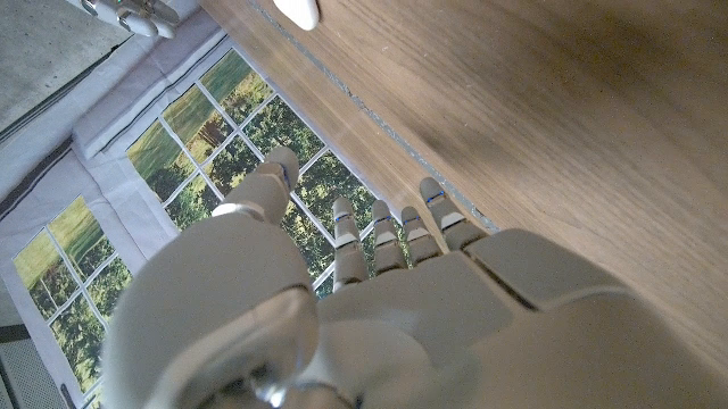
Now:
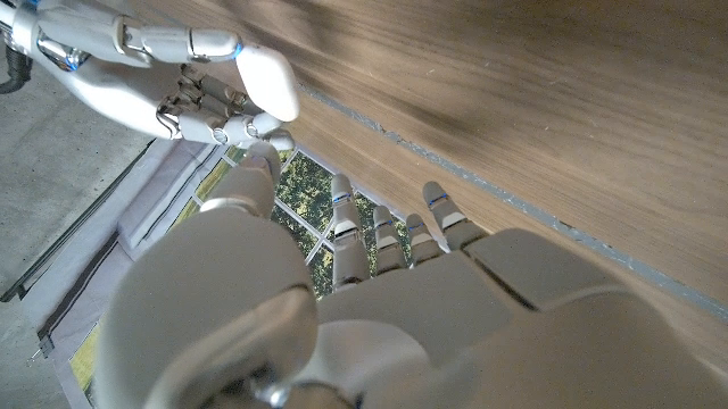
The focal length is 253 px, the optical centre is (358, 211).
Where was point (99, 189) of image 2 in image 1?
[51, 86]
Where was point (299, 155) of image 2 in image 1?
[277, 99]
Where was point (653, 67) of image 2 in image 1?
[526, 94]
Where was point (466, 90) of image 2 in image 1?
[412, 75]
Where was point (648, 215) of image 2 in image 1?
[527, 214]
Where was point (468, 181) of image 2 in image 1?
[414, 159]
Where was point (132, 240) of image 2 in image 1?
[88, 150]
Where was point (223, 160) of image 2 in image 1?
[196, 87]
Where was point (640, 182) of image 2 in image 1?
[522, 186]
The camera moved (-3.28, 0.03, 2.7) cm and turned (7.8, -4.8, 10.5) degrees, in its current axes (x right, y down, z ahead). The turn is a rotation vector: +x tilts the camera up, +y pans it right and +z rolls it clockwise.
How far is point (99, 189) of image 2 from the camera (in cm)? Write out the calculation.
In image 1: (51, 86)
Lens distortion: small, but non-square pixels can throw off triangulation
Estimated depth ≈ 84.5 cm
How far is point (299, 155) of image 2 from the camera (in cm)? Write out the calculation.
In image 1: (277, 99)
Lens distortion: small, but non-square pixels can throw off triangulation
Estimated depth ≈ 65.3 cm
